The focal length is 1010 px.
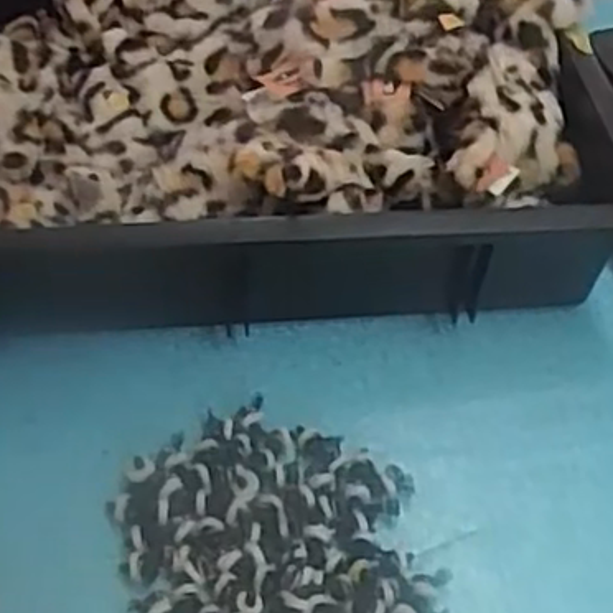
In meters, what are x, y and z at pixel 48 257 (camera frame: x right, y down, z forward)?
(-0.120, -0.023, 0.470)

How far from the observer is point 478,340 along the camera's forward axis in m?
0.558

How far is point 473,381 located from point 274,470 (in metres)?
0.120

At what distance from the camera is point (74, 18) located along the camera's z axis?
61.3 centimetres

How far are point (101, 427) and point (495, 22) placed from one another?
1.087ft

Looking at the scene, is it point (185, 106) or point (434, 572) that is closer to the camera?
point (434, 572)

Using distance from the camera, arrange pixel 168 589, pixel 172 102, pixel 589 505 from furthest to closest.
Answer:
1. pixel 172 102
2. pixel 589 505
3. pixel 168 589

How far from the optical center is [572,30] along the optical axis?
58.2cm

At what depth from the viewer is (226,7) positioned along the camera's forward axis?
2.044 ft

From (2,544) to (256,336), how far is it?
163 millimetres

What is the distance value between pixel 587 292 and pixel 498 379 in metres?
0.079

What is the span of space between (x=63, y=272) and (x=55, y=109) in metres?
0.153

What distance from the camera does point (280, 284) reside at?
19.95 inches

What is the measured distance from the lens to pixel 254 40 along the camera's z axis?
1.946 ft

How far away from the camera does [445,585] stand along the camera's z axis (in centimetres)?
46.9

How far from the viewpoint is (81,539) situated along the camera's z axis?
46.9 centimetres

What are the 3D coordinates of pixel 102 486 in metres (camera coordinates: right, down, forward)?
(-0.095, 0.084, 0.485)

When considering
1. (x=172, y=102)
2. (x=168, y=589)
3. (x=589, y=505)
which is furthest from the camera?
(x=172, y=102)

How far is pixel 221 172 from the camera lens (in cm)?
52.8

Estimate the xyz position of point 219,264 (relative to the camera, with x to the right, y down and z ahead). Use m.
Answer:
(-0.041, -0.020, 0.483)

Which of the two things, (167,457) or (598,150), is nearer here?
(167,457)

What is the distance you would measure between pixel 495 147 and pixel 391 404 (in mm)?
149
